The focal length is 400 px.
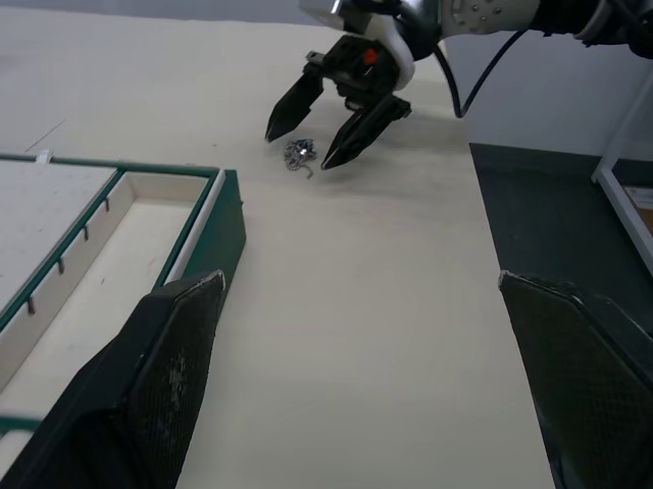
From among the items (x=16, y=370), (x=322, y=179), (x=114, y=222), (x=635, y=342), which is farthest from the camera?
(x=322, y=179)

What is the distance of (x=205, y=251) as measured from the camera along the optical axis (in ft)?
0.719

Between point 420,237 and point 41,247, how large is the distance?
23.1 centimetres

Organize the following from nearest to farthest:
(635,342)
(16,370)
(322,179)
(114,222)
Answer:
(635,342) → (16,370) → (114,222) → (322,179)

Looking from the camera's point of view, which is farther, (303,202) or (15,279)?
(303,202)

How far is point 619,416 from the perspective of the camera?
6.1 cm

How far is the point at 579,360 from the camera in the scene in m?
0.070

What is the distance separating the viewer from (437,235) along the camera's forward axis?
0.948 feet

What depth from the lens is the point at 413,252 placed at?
0.277 metres

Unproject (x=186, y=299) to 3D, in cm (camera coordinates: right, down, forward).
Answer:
(-2.7, 1.1, 7.7)

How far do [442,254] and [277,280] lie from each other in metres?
0.113

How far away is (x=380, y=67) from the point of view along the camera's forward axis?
0.973 feet

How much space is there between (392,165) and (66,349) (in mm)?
267

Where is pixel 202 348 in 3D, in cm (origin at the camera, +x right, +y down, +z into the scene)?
(-2.6, 2.2, 8.4)

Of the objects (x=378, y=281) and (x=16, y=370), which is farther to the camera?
(x=378, y=281)

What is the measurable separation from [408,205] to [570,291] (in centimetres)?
23.9

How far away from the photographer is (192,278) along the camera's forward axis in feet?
0.300

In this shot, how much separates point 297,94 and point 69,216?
0.198m

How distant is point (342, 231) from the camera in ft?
0.952

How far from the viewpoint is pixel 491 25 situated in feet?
1.032

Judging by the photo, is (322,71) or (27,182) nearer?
(27,182)

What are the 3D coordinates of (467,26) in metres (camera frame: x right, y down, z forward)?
(0.111, -0.170, 0.314)

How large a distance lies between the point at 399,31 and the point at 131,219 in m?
0.231
